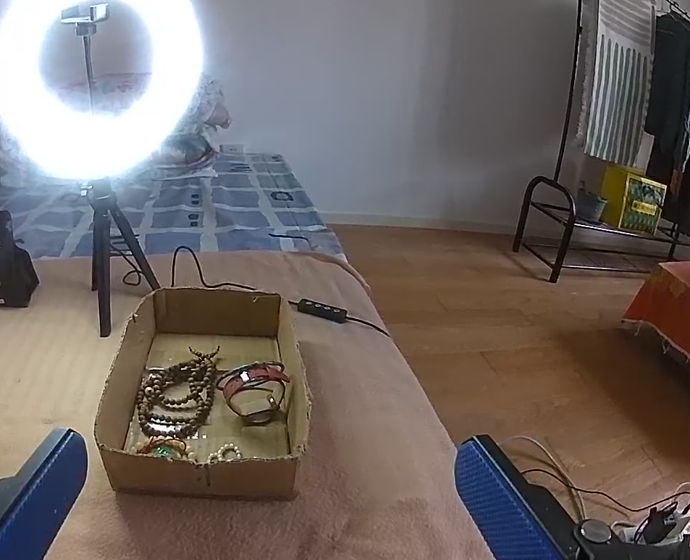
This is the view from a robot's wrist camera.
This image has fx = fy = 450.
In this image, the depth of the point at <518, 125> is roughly 6.6 ft.
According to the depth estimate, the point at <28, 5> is 1.1 ft from the camera.
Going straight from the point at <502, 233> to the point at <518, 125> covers 1.8 ft.
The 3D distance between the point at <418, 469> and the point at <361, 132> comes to 5.4 ft.
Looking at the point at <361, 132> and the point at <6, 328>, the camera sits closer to the point at <6, 328>.
